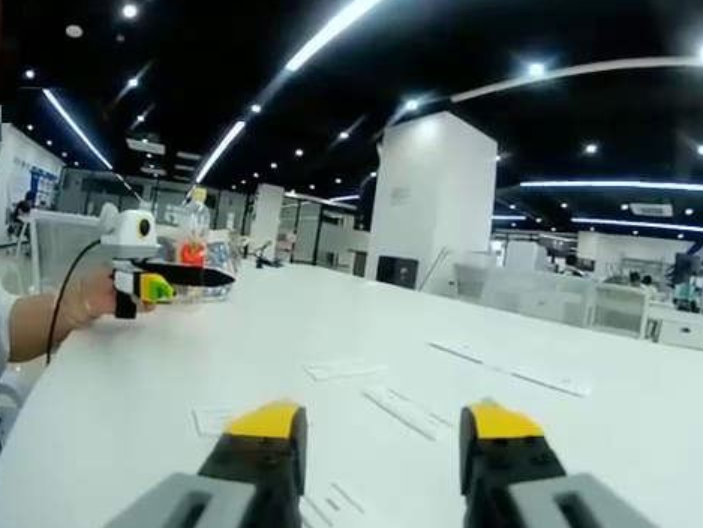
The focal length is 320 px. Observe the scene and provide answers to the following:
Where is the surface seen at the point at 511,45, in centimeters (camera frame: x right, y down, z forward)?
(134.9, -190.9, 199.7)

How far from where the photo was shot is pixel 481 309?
106.8 cm

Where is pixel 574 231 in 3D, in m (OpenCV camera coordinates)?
(4.229, -0.603, 4.907)

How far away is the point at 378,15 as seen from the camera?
6.675ft

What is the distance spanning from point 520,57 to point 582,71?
1.997 feet

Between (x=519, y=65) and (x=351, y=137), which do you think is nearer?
(x=519, y=65)

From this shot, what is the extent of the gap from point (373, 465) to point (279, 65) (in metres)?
3.609

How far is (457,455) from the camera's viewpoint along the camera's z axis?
0.700ft

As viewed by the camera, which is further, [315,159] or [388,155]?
[315,159]

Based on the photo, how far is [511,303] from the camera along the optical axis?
117.7cm

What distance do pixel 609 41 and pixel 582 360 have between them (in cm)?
275.0

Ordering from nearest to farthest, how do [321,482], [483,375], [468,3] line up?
[321,482] → [483,375] → [468,3]

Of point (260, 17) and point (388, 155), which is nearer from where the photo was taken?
point (260, 17)

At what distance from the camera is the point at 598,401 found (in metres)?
0.292

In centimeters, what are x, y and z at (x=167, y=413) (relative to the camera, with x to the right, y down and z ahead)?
(-15.8, 12.5, 21.2)

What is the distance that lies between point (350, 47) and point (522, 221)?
4.145 meters

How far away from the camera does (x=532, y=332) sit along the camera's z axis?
73.5 centimetres

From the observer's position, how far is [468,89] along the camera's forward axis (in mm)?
2795

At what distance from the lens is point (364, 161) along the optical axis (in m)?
5.081

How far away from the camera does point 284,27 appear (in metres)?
2.272

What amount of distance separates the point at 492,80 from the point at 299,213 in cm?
405.1

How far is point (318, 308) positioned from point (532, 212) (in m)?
5.375

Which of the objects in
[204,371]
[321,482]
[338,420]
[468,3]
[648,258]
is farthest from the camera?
[648,258]
